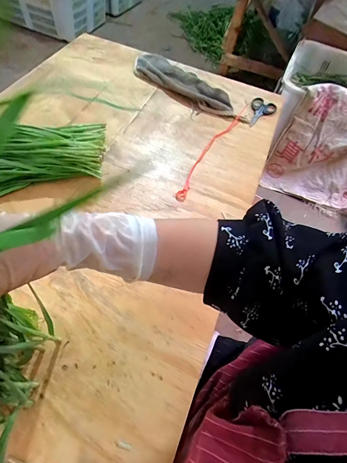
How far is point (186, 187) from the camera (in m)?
0.624
